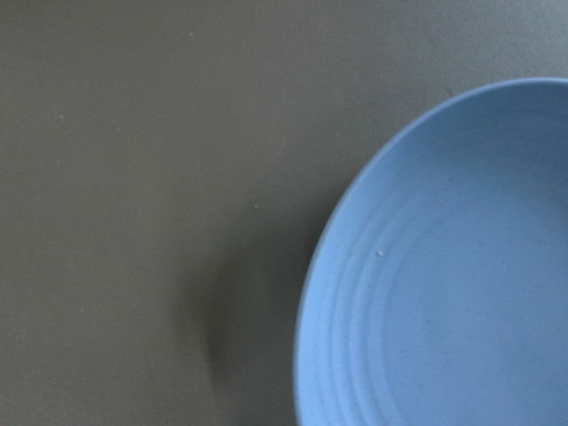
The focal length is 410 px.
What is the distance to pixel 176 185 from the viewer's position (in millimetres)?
169

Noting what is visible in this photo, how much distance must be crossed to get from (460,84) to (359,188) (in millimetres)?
82

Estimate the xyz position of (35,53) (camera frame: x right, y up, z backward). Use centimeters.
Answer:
(-9.8, 6.4, -16.1)

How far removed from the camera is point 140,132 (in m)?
0.167

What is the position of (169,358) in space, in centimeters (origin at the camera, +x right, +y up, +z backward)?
(-4.6, -5.8, -16.7)

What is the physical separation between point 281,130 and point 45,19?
0.339ft

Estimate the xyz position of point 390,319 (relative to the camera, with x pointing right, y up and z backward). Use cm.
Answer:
(4.6, -4.6, -18.1)

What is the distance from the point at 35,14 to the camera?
6.37 inches

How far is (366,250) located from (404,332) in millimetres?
41

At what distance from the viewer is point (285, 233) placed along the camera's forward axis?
177mm

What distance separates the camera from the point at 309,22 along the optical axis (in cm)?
18.1

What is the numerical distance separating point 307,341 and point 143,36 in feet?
0.455

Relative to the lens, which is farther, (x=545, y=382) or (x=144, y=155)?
(x=545, y=382)

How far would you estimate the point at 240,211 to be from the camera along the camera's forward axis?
0.173 m

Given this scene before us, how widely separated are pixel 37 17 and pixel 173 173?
8.1 cm

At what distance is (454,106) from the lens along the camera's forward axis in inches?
6.57

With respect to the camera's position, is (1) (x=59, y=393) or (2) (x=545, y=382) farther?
(2) (x=545, y=382)

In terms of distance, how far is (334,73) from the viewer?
18.3 centimetres

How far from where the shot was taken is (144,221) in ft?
0.546

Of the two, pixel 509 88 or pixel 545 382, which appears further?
pixel 545 382

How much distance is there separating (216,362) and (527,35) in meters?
0.211
